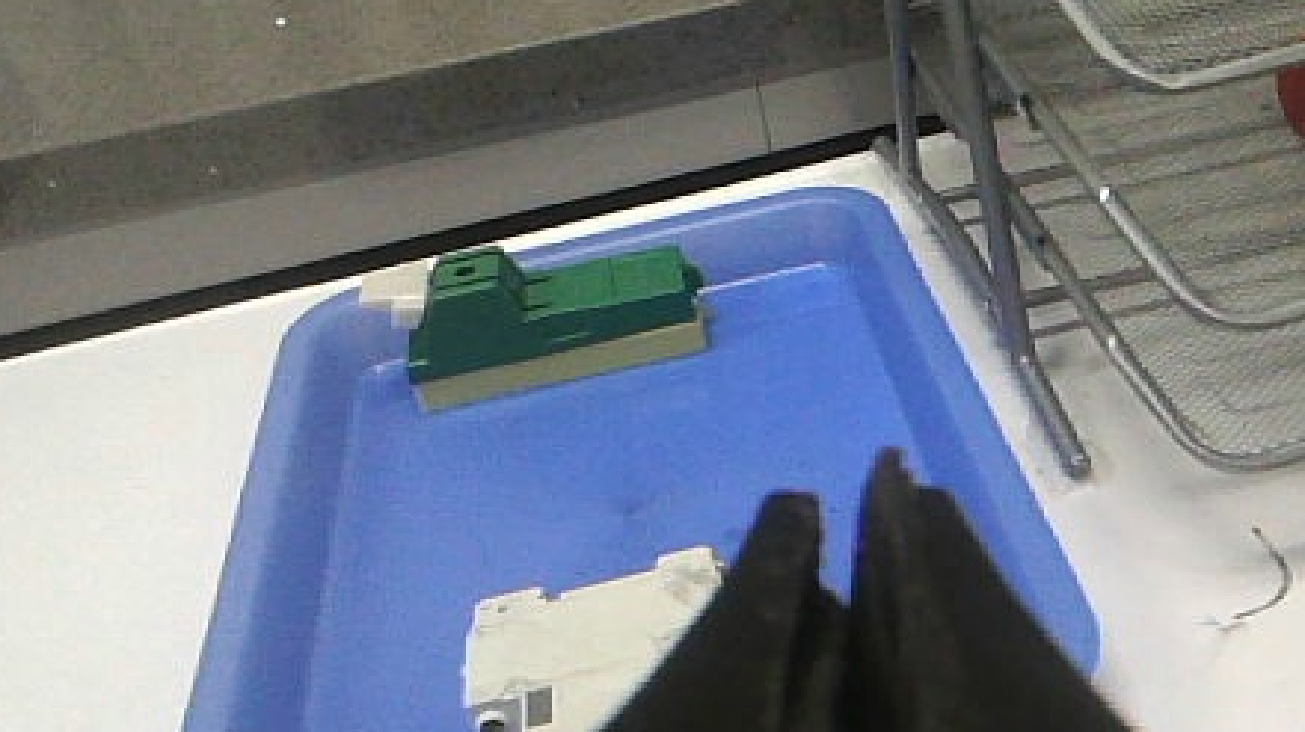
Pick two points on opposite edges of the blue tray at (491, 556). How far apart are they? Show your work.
Real span ≈ 26.0 cm
Edges: (202, 654), (978, 394)
Span in the image = √((978 - 202)² + (654 - 394)²) = 818 px
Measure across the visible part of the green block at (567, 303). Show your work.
Real span ≈ 11.7 cm
Edges: (414, 337), (701, 275)
Span in the image = √((701 - 414)² + (337 - 275)²) = 294 px
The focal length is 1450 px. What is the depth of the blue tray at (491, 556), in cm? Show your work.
Distance from the camera = focal length · real span / span in the image = 1450 · 26.0 / 818 = 46.1 cm
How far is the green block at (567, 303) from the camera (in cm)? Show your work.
Distance from the camera = focal length · real span / span in the image = 1450 · 11.7 / 294 = 57.7 cm
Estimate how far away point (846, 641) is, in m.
0.113
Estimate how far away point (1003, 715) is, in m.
0.081
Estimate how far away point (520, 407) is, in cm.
58.9
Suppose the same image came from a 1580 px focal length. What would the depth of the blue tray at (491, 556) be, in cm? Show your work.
Distance from the camera = focal length · real span / span in the image = 1580 · 26.0 / 818 = 50.2 cm
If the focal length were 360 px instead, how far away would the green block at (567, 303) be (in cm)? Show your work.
Distance from the camera = focal length · real span / span in the image = 360 · 11.7 / 294 = 14.3 cm
